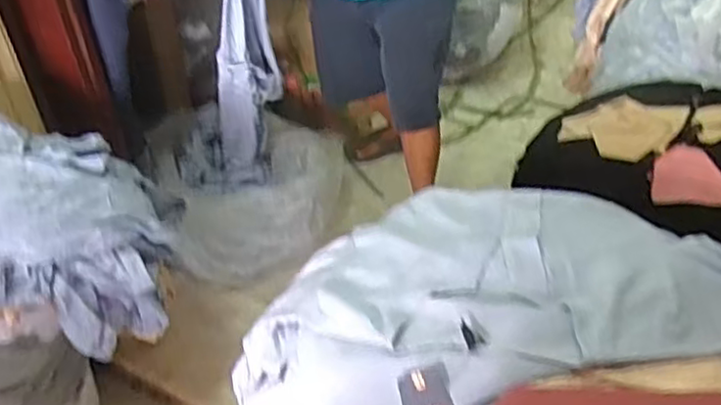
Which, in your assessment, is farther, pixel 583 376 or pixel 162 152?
pixel 162 152

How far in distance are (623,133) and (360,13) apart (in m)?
0.74

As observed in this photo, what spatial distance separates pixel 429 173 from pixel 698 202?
742 mm

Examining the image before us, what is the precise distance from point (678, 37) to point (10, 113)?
1.24m

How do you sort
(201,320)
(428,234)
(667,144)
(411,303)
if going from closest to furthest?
(411,303), (428,234), (667,144), (201,320)

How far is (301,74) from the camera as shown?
6.764 feet

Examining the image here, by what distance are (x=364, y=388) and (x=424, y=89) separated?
104.7 centimetres

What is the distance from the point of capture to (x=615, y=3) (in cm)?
173.8

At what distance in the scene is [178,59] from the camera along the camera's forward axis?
188.9cm

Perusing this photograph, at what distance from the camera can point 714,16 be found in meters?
1.14

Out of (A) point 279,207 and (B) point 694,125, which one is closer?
(B) point 694,125

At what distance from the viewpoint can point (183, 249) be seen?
1.61 m

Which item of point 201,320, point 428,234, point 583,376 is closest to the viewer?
point 583,376

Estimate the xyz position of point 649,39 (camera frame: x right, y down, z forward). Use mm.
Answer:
(552, -311, 1287)

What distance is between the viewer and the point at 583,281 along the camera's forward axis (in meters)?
0.71

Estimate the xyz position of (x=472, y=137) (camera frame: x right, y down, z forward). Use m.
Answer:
(0.341, -0.198, 2.054)

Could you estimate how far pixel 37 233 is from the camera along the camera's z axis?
3.130ft

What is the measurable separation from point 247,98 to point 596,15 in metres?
0.98

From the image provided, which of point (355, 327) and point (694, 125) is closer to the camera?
point (355, 327)

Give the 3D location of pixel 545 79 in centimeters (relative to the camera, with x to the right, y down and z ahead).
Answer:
(64.1, -42.7, 234.2)

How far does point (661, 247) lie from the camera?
753 mm

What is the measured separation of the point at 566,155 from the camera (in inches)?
43.41

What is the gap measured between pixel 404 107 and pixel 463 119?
64.3cm
